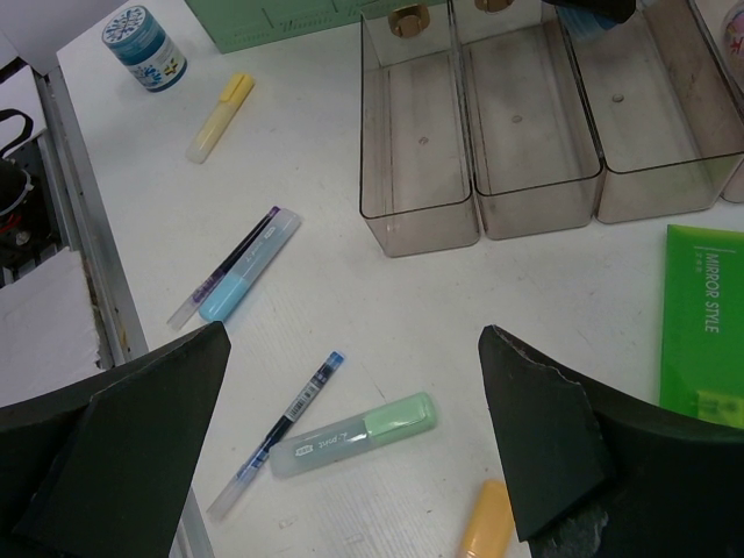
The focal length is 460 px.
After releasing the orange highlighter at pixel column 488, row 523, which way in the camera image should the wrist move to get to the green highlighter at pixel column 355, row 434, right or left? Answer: Left
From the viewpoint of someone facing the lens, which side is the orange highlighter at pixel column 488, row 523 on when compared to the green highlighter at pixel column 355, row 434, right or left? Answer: Left
